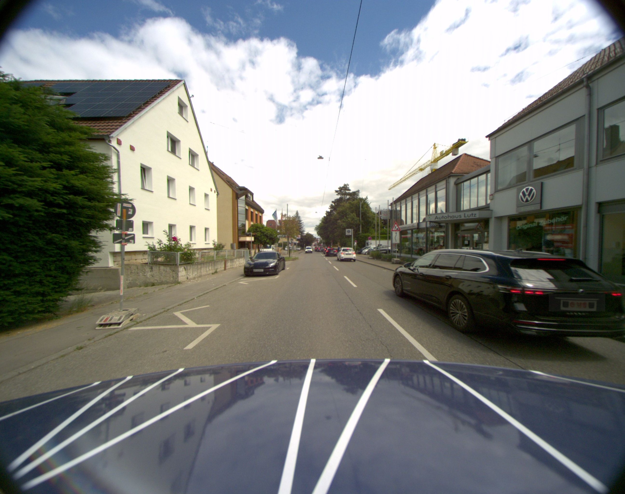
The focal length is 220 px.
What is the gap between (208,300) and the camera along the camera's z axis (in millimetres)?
7470

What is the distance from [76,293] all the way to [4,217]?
253 cm

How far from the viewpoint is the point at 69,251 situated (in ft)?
14.5

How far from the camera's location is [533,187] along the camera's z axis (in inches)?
387

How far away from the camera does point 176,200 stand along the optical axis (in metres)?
13.7

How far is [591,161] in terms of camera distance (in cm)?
778

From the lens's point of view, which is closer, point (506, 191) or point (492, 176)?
point (506, 191)

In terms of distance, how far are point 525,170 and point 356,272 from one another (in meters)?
10.7

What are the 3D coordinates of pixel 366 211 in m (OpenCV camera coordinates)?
(12.60, -8.87, 52.04)

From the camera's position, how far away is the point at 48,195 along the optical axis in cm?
388

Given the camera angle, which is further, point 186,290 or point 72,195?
point 186,290

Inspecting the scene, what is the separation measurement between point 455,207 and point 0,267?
1992 cm

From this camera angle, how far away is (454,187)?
15706 mm

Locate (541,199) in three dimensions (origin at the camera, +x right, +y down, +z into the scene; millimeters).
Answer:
(9811, -2154, 9468)

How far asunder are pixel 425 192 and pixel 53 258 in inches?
854

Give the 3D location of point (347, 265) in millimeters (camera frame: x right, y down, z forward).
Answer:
(2582, 1220, 16757)

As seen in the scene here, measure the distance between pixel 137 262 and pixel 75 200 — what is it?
24.8ft

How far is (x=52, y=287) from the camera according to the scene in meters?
4.54

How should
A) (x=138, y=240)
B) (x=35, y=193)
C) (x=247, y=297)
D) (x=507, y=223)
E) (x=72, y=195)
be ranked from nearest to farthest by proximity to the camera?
1. (x=35, y=193)
2. (x=72, y=195)
3. (x=247, y=297)
4. (x=138, y=240)
5. (x=507, y=223)

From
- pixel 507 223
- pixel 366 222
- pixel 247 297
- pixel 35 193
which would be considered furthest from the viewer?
pixel 366 222

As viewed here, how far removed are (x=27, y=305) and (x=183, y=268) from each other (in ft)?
19.5

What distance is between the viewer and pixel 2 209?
3.44 meters

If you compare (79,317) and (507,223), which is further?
(507,223)
